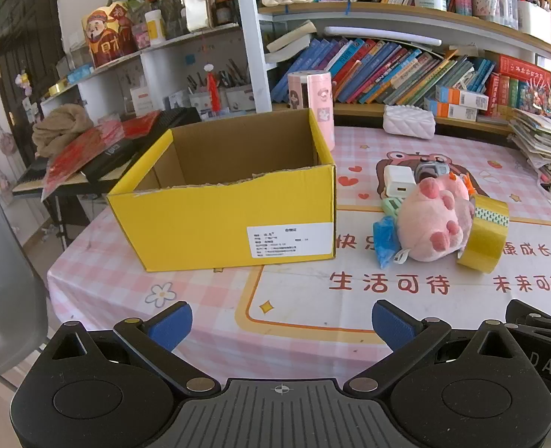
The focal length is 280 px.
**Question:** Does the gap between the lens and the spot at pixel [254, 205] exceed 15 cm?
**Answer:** Yep.

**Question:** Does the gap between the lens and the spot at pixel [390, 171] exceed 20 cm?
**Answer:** Yep.

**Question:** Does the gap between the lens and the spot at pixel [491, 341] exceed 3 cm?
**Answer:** Yep.

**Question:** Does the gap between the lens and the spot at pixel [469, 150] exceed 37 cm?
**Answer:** Yep.

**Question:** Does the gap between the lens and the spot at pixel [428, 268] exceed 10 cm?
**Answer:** Yep.

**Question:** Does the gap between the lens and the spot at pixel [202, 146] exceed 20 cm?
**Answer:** Yep.

